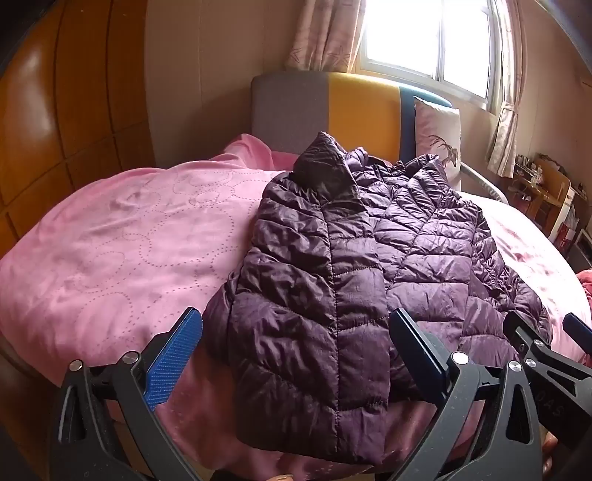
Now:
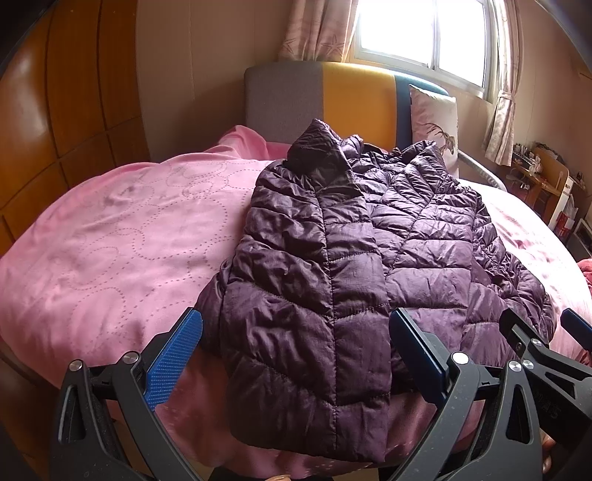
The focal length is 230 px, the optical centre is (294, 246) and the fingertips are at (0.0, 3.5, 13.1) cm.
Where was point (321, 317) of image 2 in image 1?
[326, 328]
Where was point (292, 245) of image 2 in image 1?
[298, 258]
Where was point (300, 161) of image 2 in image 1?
[306, 174]
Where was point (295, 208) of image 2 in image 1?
[301, 222]
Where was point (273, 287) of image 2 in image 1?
[280, 299]
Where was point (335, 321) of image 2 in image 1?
[339, 332]
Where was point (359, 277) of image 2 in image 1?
[362, 291]
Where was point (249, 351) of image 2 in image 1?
[257, 359]
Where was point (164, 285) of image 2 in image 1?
[172, 292]
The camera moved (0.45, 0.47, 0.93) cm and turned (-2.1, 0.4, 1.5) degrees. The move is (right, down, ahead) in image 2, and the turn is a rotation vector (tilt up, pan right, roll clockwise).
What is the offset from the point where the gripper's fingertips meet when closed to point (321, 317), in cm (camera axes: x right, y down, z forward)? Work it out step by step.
Match in image 1: (326, 328)
Lens distortion: small
Corrected for the turn = (326, 328) rotated by (2.1, -0.4, -1.5) degrees = (326, 318)
Shift in x = 326 - 321 = 5 px, too small to triangulate
Estimated depth ≈ 14.2 cm
Right of the camera = (x - centre x) · depth / focal length = (321 - 294) · 14.2 / 230 = 1.7 cm
Down from the camera = (y - centre y) · depth / focal length = (317 - 246) · 14.2 / 230 = 4.4 cm
From the fingertips = (right, down, depth) - fingertips = (1.7, 4.4, 14.2) - (0.0, 3.5, 13.1) = (1.7, 0.9, 1.1) cm
Between the fingers? maybe
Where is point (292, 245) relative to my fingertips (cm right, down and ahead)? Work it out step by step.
Match in image 1: (298, 258)
Lens distortion: small
Corrected for the turn = (298, 258) rotated by (2.1, -0.4, -1.5) degrees = (297, 249)
Shift in x = 297 - 292 = 5 px, too small to triangulate
Estimated depth ≈ 20.5 cm
Right of the camera = (x - centre x) · depth / focal length = (292 - 294) · 20.5 / 230 = -0.2 cm
Down from the camera = (y - centre y) · depth / focal length = (245 - 246) · 20.5 / 230 = -0.1 cm
From the fingertips = (right, down, depth) - fingertips = (-0.2, -0.1, 20.5) - (0.0, 3.5, 13.1) = (-0.2, -3.6, 7.4) cm
Between the fingers? no
